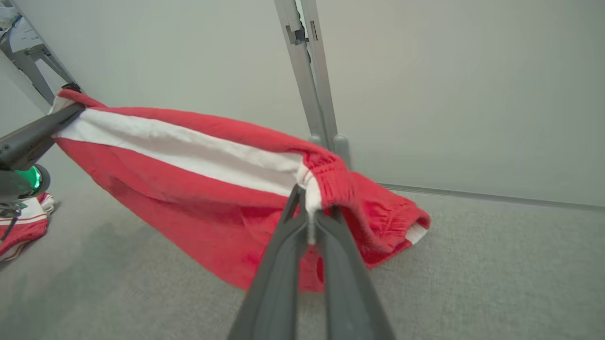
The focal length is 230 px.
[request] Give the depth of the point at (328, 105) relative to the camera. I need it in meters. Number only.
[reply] 0.543
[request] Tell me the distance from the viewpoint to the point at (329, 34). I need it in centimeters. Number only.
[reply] 44.2
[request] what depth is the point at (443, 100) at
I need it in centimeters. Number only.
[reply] 44.8
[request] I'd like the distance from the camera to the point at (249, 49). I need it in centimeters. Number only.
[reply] 51.8
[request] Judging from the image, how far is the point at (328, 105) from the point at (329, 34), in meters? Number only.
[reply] 0.149
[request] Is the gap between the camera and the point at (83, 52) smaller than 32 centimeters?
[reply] no
